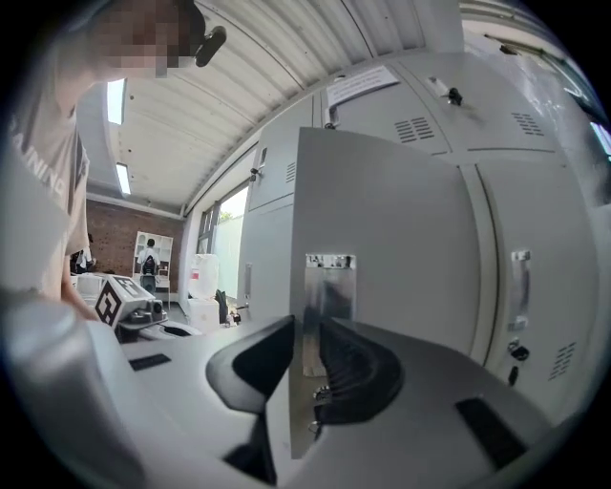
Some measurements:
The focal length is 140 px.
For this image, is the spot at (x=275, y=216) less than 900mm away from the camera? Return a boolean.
true
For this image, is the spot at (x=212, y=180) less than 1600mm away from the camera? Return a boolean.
false
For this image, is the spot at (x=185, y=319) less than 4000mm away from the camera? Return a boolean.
true
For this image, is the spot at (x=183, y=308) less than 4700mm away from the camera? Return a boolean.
true
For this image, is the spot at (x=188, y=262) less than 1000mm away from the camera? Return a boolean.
false
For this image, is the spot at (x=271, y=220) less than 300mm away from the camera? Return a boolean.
false
